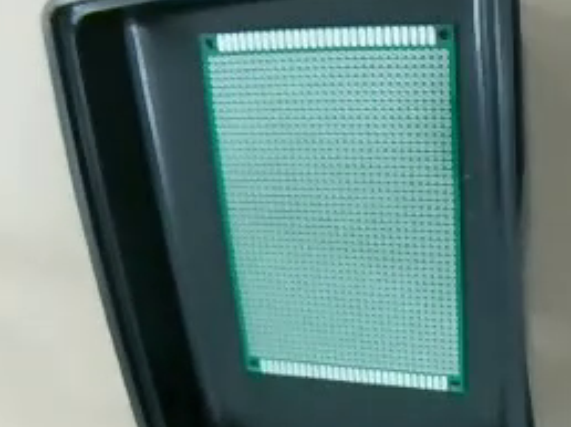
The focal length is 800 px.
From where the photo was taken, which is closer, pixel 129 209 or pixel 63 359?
pixel 129 209

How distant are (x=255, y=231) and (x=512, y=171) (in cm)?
9.9

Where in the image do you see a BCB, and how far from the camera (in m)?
(344, 204), 0.249 m

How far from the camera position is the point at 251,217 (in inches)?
10.37

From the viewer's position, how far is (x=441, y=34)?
218 mm

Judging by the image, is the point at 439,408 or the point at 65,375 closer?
the point at 439,408

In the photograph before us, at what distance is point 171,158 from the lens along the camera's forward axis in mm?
267

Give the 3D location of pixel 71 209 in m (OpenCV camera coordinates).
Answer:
(-0.081, -0.003, 0.296)

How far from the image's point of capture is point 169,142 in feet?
0.871

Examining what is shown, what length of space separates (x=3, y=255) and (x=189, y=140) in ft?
0.360

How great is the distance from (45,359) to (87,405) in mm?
27

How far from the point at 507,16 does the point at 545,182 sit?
0.199ft

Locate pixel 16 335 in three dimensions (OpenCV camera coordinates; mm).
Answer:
(-117, 49, 332)

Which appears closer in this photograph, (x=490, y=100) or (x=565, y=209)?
(x=490, y=100)

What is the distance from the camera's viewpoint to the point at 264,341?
27.8 cm

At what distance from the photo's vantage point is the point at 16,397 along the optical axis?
13.66 inches

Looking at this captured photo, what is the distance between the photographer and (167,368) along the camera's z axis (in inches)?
10.91

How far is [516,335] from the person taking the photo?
21.0 cm
